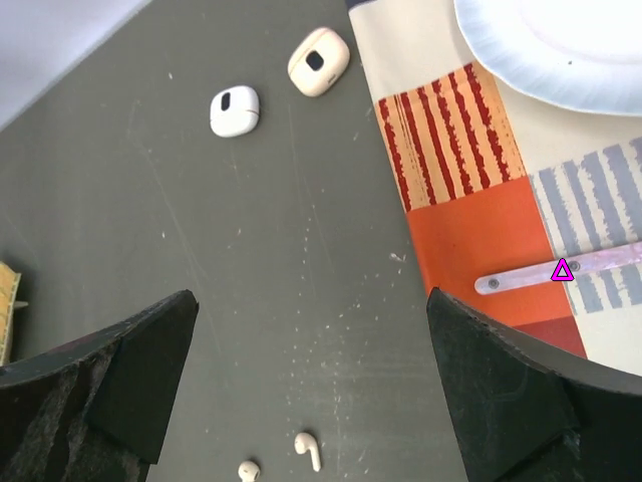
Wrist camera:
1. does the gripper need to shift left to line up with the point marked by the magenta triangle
no
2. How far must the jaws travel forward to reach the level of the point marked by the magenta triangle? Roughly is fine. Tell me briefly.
Approximately 0.06 m.
